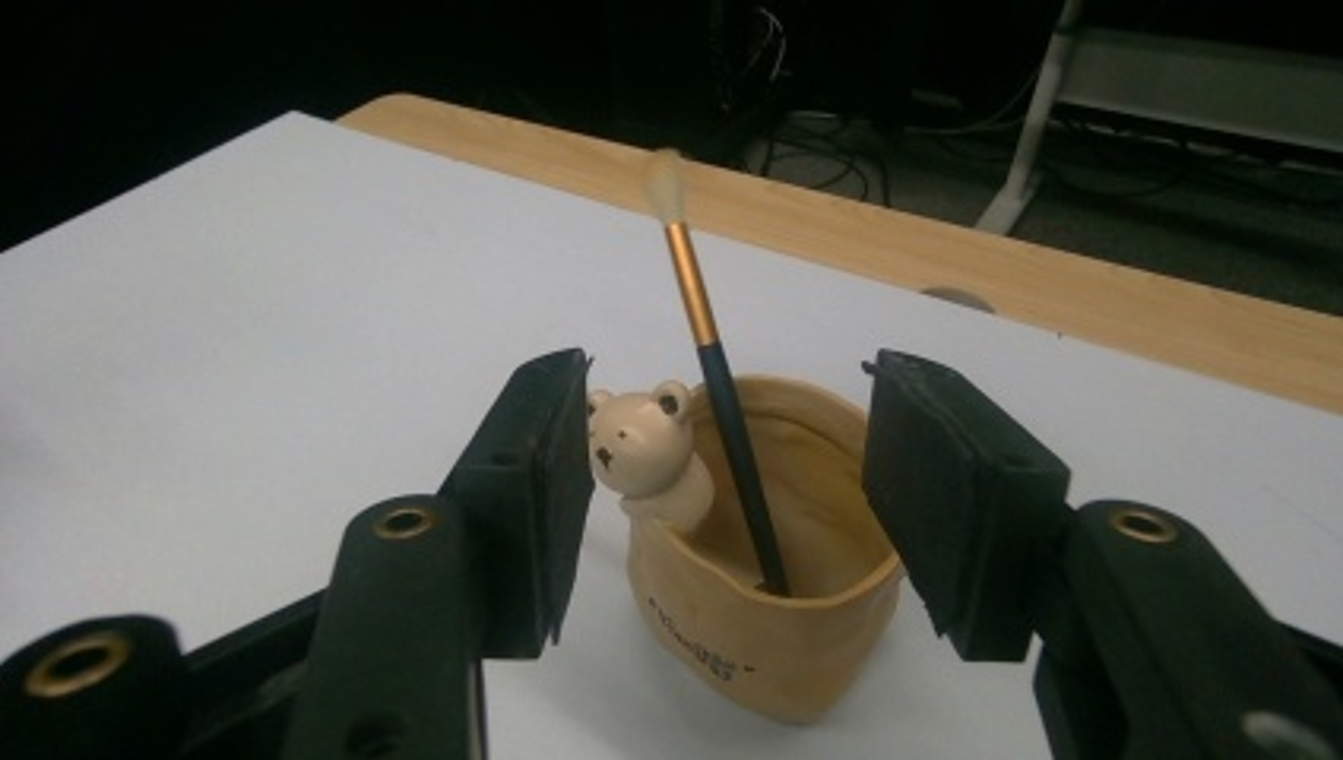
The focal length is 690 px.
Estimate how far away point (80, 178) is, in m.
0.728
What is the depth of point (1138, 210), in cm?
159.5
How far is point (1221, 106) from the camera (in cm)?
126.7
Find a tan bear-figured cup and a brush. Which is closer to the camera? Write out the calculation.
Tan bear-figured cup: pixel (777, 650), depth ≈ 16.9 cm
Brush: pixel (714, 372), depth ≈ 19.7 cm
Depths: 16.9 < 19.7
Closer to the camera: tan bear-figured cup
